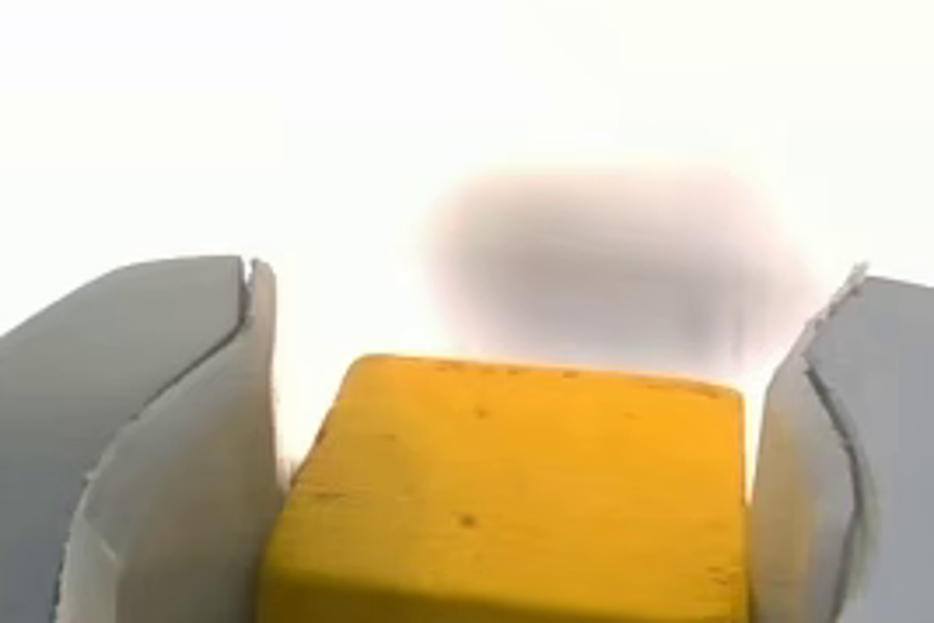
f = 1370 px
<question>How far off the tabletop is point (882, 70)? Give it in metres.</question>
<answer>0.00</answer>
